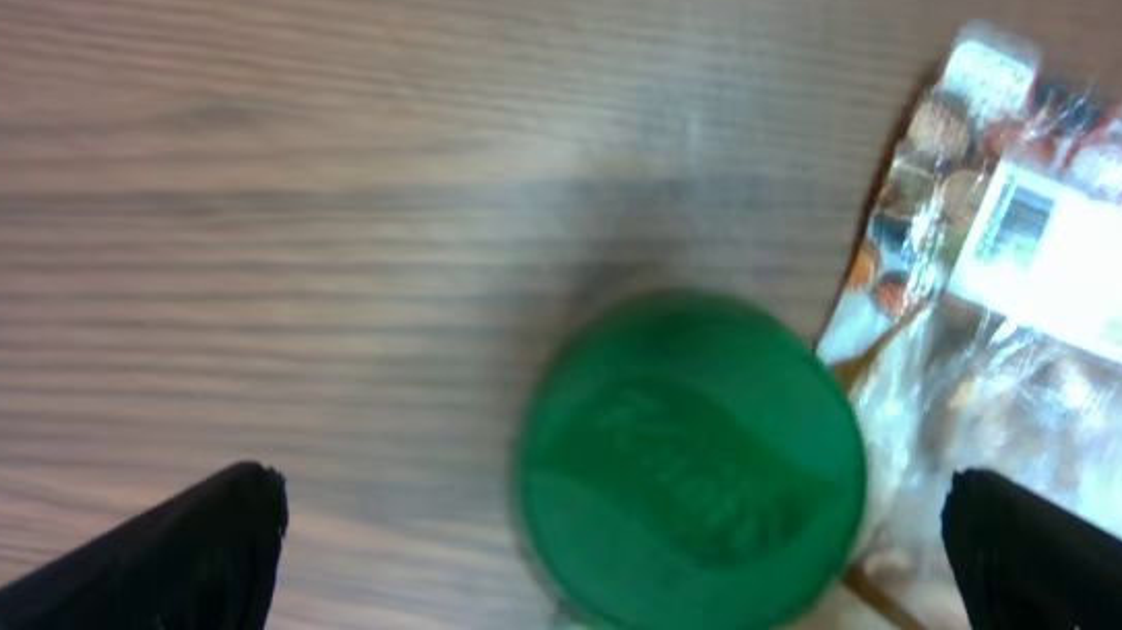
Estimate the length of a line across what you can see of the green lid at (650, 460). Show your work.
Physical size ≈ 6.4 cm
Edges: (519, 460), (864, 460)
Apparent size = 864 - 519 = 345 px
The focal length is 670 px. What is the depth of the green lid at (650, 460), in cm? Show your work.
Distance from the camera = focal length * physical size / apparent size = 670 * 6.4 / 345 = 12.4 cm
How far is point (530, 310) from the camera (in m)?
0.21
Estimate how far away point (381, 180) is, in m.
0.21
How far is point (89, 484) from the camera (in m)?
0.21
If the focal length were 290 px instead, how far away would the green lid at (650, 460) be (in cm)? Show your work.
Distance from the camera = focal length * physical size / apparent size = 290 * 6.4 / 345 = 5.4 cm
